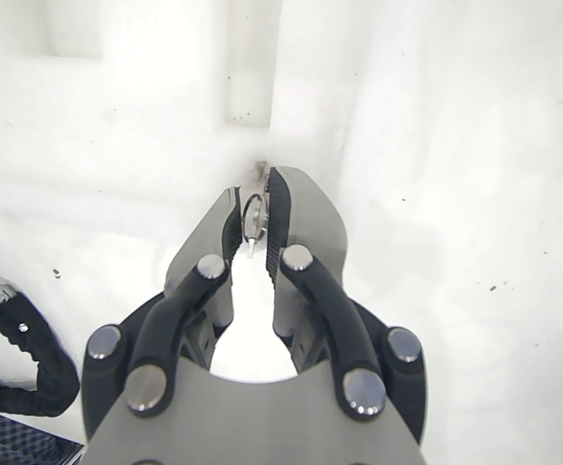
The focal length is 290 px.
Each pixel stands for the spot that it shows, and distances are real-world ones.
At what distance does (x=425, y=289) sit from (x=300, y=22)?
0.552 ft

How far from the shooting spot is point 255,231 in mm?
120

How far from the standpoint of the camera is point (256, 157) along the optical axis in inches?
5.39

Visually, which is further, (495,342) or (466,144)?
(495,342)

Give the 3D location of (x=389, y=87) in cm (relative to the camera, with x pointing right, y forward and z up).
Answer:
(4.5, 11.5, 6.0)

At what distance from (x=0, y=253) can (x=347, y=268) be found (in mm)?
274

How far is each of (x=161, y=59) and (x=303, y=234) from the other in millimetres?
99

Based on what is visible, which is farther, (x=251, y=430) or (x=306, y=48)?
(x=306, y=48)

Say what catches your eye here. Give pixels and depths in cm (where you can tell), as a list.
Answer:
- chain lock (28,341)
- key (253,219): 11.8 cm

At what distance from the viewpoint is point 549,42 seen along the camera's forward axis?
113mm

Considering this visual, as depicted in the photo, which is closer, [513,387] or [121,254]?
[121,254]

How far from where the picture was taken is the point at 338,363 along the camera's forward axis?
0.223 ft

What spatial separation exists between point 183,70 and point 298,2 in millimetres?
56

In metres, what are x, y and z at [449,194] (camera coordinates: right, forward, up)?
(0.090, 0.156, 0.020)

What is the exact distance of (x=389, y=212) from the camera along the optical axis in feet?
0.544

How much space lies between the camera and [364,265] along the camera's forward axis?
0.613 feet

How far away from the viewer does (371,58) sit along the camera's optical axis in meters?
0.108

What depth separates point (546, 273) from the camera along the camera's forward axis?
174mm
